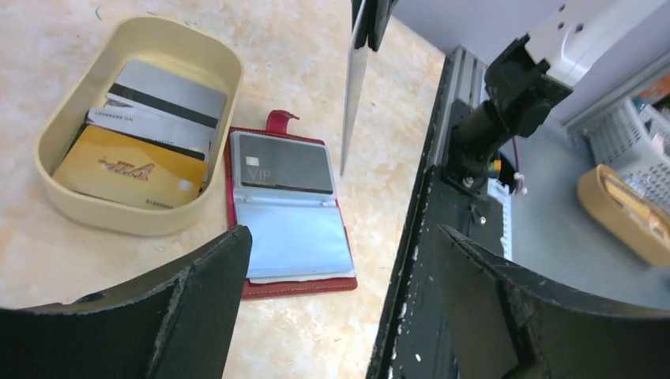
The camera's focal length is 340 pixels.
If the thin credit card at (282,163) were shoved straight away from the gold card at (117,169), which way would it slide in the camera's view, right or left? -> right
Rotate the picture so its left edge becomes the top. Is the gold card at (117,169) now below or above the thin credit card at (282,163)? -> above
